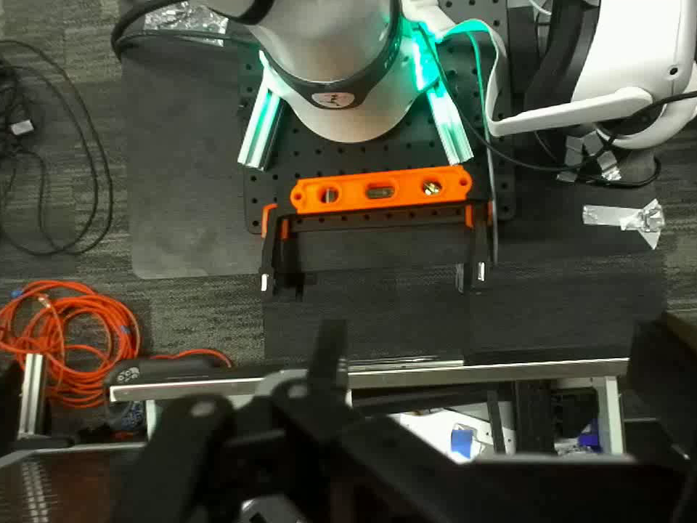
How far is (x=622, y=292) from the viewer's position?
1.221m

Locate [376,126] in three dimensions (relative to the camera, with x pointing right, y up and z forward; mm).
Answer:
(30, 143, 563)

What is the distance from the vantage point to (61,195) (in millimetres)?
1504

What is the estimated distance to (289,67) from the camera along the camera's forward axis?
1.479 feet

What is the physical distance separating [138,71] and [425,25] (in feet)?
1.148

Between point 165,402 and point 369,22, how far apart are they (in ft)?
1.509

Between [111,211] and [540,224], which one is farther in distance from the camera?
[111,211]

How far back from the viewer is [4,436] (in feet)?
4.690

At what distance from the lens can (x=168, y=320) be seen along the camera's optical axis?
4.714ft

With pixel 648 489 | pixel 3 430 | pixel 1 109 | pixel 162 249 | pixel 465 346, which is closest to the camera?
pixel 648 489

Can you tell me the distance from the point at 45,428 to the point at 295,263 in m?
1.157

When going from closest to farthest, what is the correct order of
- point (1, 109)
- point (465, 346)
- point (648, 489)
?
point (648, 489)
point (465, 346)
point (1, 109)

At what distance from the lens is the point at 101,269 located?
4.851 ft

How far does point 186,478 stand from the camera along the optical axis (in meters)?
0.090

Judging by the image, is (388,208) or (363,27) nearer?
(363,27)

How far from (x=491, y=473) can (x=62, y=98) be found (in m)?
1.693

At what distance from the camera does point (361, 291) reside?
4.380ft

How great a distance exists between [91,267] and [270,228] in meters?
1.075

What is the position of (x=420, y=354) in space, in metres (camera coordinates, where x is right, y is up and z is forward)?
(0.176, -0.226, 1.288)

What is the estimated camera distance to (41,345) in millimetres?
1436

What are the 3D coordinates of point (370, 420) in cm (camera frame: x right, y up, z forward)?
(0.4, -2.9, 9.7)

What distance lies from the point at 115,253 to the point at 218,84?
972mm

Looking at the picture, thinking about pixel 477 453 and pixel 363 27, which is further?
pixel 477 453
